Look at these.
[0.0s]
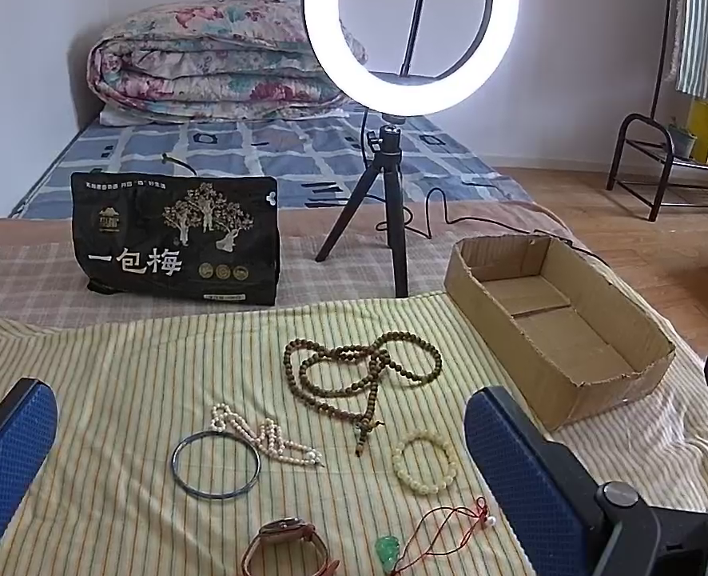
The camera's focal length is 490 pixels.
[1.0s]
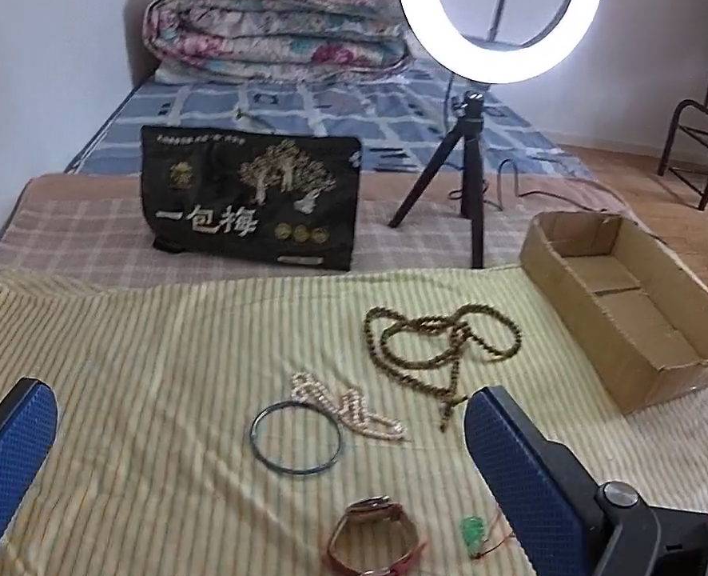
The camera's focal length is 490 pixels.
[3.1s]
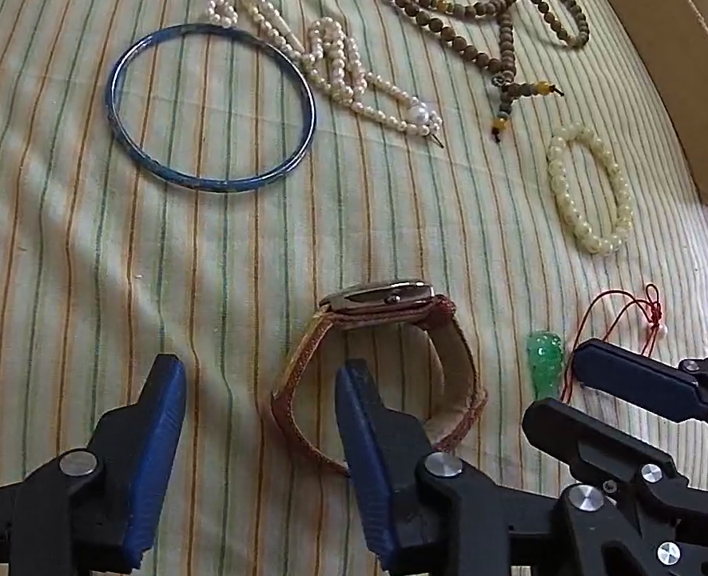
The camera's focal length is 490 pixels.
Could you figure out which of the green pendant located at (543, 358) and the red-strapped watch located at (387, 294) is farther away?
When the green pendant located at (543, 358) and the red-strapped watch located at (387, 294) are compared by camera distance, the farther is the green pendant.

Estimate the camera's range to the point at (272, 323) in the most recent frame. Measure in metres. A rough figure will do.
The point at (272, 323) in the most recent frame lies at roughly 0.14 metres from the camera.

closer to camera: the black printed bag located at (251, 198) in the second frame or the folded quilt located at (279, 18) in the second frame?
Of the black printed bag located at (251, 198) in the second frame and the folded quilt located at (279, 18) in the second frame, the camera is closer to the black printed bag.

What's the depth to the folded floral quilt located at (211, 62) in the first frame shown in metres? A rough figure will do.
Looking through the camera, the folded floral quilt located at (211, 62) in the first frame shown is about 1.14 metres away.

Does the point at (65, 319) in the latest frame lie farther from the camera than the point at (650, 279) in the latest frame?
No

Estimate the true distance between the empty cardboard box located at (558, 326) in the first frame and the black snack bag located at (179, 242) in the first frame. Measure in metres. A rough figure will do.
The distance from the empty cardboard box located at (558, 326) in the first frame to the black snack bag located at (179, 242) in the first frame is 0.45 metres.

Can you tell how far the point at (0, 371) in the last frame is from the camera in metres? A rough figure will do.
As far as I can tell, the point at (0, 371) in the last frame is 0.11 metres from the camera.

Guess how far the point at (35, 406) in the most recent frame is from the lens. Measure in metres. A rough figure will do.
Measured from the camera, the point at (35, 406) in the most recent frame is 0.11 metres away.

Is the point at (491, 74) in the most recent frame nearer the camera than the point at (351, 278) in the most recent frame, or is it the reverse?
Weighing the point at (491, 74) in the most recent frame against the point at (351, 278) in the most recent frame for camera distance, the nearer is the point at (351, 278) in the most recent frame.

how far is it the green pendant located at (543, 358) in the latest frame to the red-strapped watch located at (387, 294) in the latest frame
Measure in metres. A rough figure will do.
In the real scene, the green pendant located at (543, 358) in the latest frame and the red-strapped watch located at (387, 294) in the latest frame are separated by 0.08 metres, point to point.

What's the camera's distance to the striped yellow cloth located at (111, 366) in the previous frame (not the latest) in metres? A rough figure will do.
The depth at the striped yellow cloth located at (111, 366) in the previous frame (not the latest) is 0.38 metres.

